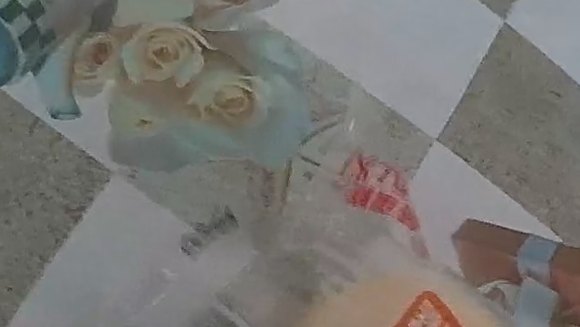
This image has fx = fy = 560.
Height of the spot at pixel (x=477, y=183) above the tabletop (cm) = 0.0
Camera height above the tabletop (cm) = 13.7
